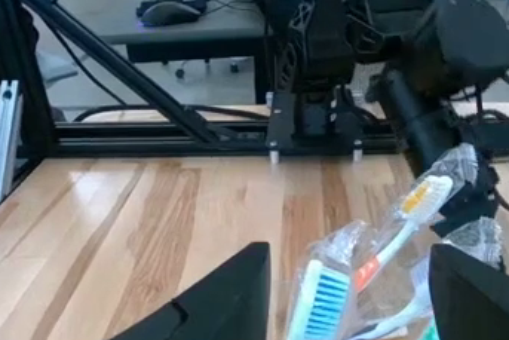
From where the picture was taken, the brush heads at (327, 305) is about 0.175m away.
Seen from the wrist camera, the brush heads at (327, 305) sits off the gripper axis vertically, at 0.049m down.
